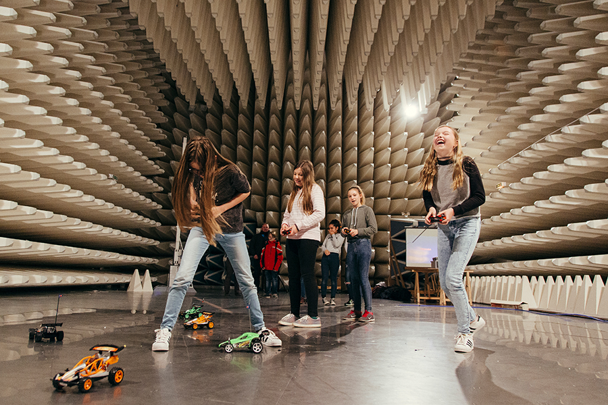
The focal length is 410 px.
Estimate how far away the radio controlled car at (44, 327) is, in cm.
244.3
